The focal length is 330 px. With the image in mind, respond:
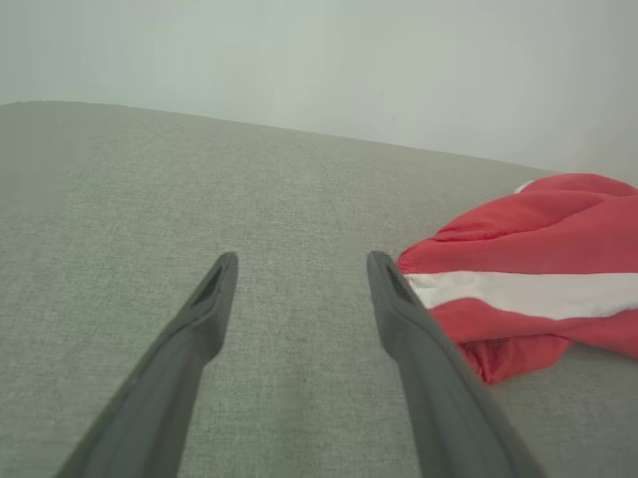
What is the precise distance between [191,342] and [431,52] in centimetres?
65.9

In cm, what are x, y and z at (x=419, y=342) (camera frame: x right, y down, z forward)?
(2.3, 2.4, 7.4)

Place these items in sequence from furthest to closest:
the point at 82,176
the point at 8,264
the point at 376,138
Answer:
the point at 376,138
the point at 82,176
the point at 8,264

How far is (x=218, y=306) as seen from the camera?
8.5 centimetres

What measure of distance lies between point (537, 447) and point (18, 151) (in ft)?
1.444

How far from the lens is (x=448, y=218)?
30.4 cm

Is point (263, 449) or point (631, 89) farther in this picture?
point (631, 89)

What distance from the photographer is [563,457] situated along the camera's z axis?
0.539 ft

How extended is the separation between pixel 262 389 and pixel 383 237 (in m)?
0.151

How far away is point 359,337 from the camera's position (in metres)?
0.187

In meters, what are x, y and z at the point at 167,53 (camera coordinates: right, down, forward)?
(-0.254, -0.312, 0.528)

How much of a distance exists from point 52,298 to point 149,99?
20.23 inches

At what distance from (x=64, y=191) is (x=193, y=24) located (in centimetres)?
42.0

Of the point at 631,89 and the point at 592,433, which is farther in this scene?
the point at 631,89

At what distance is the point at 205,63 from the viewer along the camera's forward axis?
545 millimetres

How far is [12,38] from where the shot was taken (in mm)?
477

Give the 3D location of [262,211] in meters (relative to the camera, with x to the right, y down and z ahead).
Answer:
(-0.045, -0.022, 0.252)

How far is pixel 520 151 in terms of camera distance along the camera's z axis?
2.335 feet

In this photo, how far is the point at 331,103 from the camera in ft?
2.002

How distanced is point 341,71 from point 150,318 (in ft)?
1.811

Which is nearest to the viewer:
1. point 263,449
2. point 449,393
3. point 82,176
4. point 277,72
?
point 449,393

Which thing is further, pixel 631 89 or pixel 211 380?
pixel 631 89

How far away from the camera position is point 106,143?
0.300m
